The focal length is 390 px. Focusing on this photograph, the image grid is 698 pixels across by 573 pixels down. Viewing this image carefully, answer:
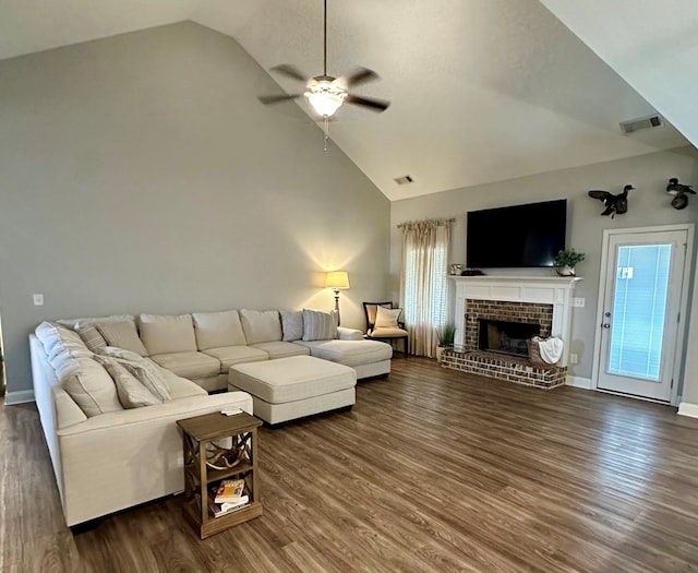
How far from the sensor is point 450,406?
168 inches

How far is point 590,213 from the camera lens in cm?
495

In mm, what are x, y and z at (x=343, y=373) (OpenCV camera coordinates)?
(-62, 897, 4004)

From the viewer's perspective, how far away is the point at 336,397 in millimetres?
3934

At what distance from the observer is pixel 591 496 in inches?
101

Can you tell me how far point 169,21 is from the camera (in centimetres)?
474

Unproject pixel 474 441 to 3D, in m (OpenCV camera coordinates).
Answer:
(1.10, 1.35, 3.39)

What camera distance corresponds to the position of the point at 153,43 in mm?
4719

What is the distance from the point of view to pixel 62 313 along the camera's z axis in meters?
4.35

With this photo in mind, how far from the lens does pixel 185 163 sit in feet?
16.6

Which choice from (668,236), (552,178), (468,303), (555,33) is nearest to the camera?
(555,33)

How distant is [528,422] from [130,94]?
18.8 ft

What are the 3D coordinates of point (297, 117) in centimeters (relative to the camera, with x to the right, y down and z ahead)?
(-81, -264, 609)

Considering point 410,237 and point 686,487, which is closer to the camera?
point 686,487

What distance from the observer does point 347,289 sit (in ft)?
22.8

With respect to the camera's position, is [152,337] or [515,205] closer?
[152,337]

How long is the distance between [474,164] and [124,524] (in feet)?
18.6

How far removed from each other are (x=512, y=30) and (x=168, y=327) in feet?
15.9

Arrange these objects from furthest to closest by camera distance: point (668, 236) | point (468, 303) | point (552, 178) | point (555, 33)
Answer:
1. point (468, 303)
2. point (552, 178)
3. point (668, 236)
4. point (555, 33)

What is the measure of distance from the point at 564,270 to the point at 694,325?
55.8 inches

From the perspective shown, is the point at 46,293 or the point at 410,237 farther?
the point at 410,237

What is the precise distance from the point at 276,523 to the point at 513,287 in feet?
15.1

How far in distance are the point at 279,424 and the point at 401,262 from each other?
4.33m
